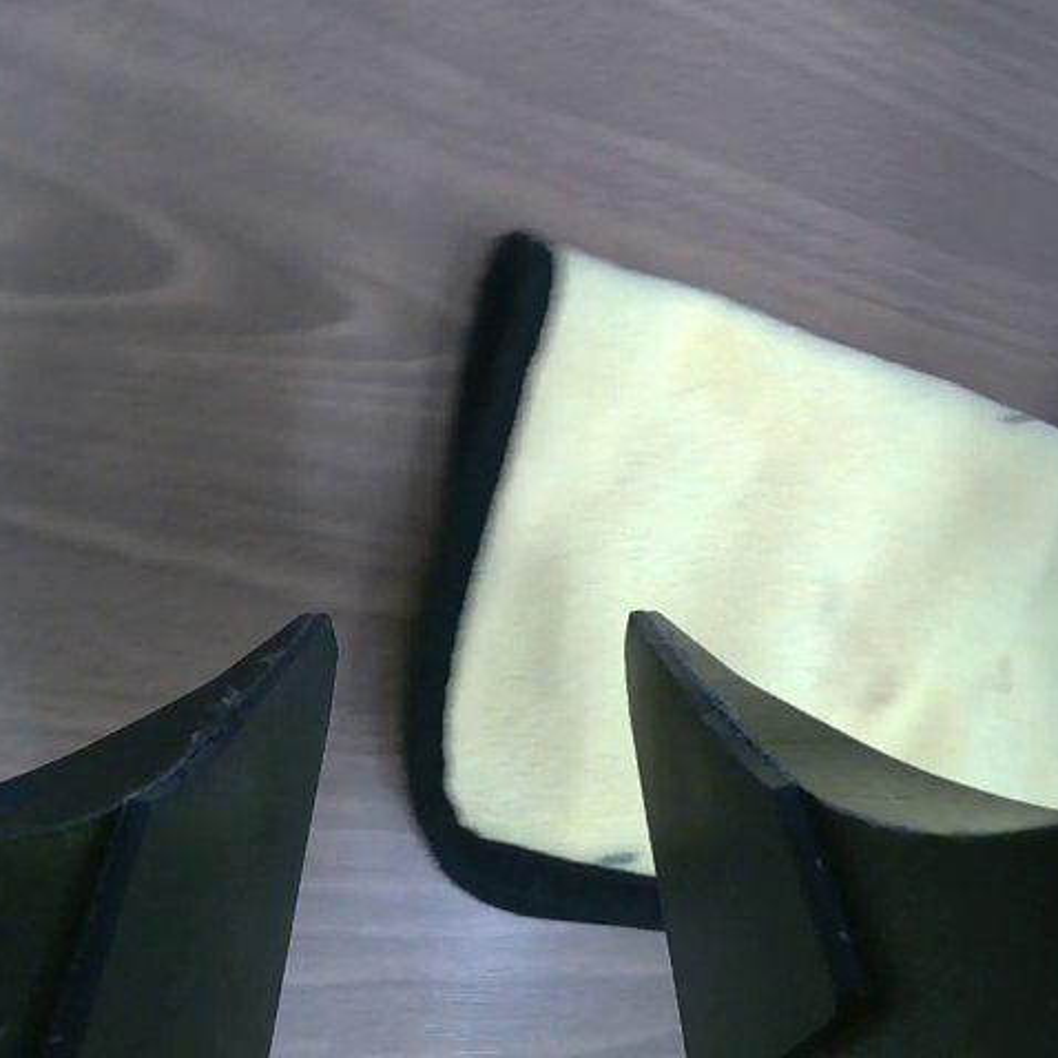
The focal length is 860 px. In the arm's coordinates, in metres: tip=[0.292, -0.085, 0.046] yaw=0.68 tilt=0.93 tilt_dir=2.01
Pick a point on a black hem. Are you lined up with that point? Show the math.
Black hem: at (530, 882)
Going straight down, the gripper lands at: (421, 608)
Gap right in the picture: about 0.025 m
Gap up in the picture: about -0.063 m
Picture right, in the arm's axes = (cos(yaw), sin(yaw)) = (cos(0.68), sin(0.68)) = (0.778, 0.629)
Picture up, in the arm's axes = (-sin(yaw), cos(yaw)) = (-0.629, 0.778)
Move = gap right * picture right + gap up * picture up = 0.025 * (0.778, 0.629) + (-0.063) * (-0.629, 0.778) = (0.059, -0.033) m
New position = tip + move = (0.292, -0.085) + (0.059, -0.033) = (0.351, -0.118) m
Length of the move = sqrt(0.059^2 + (-0.033)^2) = 0.068 m
Lined up (within 0.02 m)? 0.068 >= 0.02, so no
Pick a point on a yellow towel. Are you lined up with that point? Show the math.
Yellow towel: at (932, 569)
Going straight down, the gripper lands at: (421, 608)
Gap right in the picture: about 0.139 m
Gap up in the picture: about 0.006 m
Picture right, in the arm's axes = (cos(yaw), sin(yaw)) = (cos(0.68), sin(0.68)) = (0.778, 0.629)
Picture up, in the arm's axes = (-sin(yaw), cos(yaw)) = (-0.629, 0.778)
Move = gap right * picture right + gap up * picture up = 0.139 * (0.778, 0.629) + 0.006 * (-0.629, 0.778) = (0.104, 0.092) m
New position = tip + move = (0.292, -0.085) + (0.104, 0.092) = (0.396, 0.007) m
Length of the move = sqrt(0.104^2 + 0.092^2) = 0.139 m
Lined up (within 0.02 m)? 0.139 >= 0.02, so no
